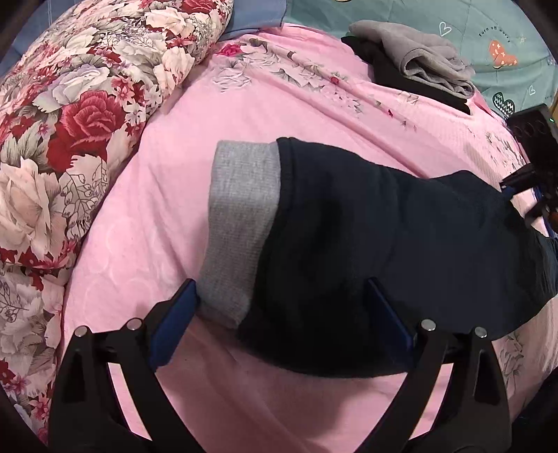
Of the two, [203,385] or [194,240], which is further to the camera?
[194,240]

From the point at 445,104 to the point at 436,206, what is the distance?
12.89 inches

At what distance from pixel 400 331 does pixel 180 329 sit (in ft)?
0.312

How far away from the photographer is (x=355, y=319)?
0.304ft

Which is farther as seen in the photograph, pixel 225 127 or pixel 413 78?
pixel 413 78

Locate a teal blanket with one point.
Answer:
(506,42)

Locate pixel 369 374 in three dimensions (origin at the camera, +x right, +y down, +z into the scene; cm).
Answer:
(5.2, 8.7, 9.1)

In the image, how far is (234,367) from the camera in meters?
0.095

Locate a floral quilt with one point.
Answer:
(70,139)

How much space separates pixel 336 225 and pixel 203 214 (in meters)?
0.091

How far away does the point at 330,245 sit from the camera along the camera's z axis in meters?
0.103

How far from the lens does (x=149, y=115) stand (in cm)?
17.7

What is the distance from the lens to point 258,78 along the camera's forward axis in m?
0.240

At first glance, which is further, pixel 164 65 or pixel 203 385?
pixel 164 65

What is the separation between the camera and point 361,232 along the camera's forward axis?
107mm

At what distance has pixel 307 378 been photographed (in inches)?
3.73

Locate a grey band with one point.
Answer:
(241, 223)

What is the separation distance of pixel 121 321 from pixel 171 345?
0.063 m

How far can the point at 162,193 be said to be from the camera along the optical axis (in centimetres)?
14.9

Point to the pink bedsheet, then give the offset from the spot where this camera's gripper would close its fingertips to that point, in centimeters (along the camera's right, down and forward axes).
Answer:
[244,105], offset (-3.8, -16.5, 8.2)

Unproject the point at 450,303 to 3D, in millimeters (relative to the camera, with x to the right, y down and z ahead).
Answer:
(115, 55, 102)
